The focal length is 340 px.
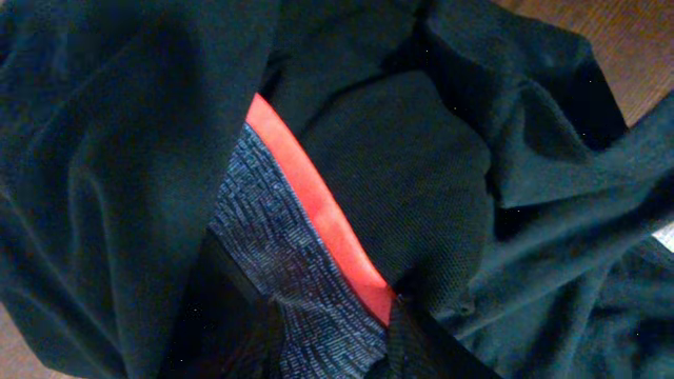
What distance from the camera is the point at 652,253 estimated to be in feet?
0.518

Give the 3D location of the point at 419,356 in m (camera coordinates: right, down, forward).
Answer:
(0.018, 0.035, 0.070)

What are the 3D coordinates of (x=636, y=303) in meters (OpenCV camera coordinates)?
(0.144, 0.055, 0.161)

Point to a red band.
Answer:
[315,211]

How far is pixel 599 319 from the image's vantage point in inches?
6.38

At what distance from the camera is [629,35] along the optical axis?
0.179 m

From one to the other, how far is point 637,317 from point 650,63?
5.12 inches

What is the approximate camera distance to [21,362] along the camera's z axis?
21.3cm

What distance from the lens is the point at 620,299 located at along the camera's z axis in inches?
6.37

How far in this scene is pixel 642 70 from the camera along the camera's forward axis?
17.9 cm

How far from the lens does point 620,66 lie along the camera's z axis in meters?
0.180

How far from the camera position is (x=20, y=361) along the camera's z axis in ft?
0.700
